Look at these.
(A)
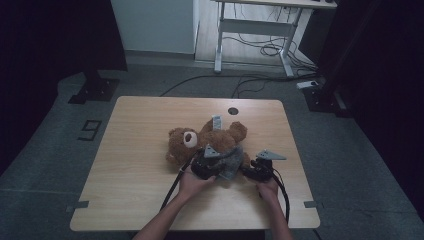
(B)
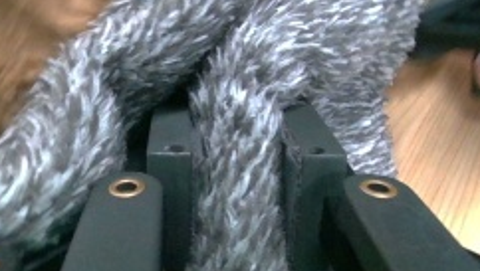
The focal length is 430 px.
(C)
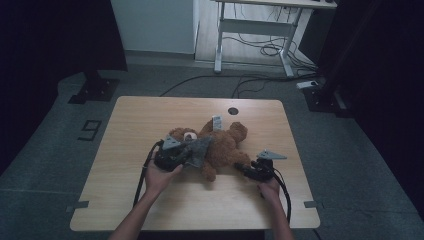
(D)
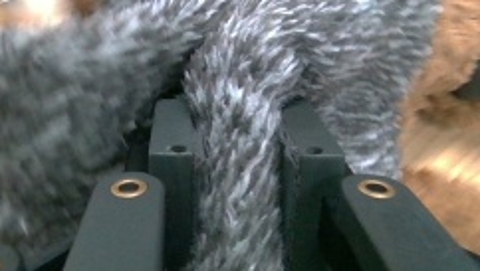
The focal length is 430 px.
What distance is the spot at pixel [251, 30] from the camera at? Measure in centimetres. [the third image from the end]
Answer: That's 9.3cm.
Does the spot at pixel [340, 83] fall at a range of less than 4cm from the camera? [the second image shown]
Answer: No
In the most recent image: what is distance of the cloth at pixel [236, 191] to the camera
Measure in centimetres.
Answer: The depth is 8.4cm.
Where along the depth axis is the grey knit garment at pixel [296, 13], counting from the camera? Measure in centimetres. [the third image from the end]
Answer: Somewhere near 9.4cm.
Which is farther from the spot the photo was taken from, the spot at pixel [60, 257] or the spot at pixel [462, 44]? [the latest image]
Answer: The spot at pixel [462, 44].
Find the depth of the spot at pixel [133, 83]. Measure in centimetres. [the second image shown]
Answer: It's roughly 8.9cm from the lens.
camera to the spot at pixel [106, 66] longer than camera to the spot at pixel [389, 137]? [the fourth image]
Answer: No
